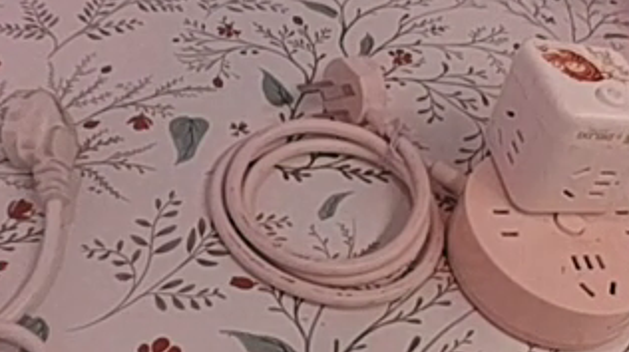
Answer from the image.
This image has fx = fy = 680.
1. A point further along the ray from the plug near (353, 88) past the white cube socket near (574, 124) lies on which side of the white cube socket, right or left?
Options: left | right
right
2. Suppose the picture is mirrored left-to-right. Is the white cube socket then to the left or right of the plug?
Options: right | left
left
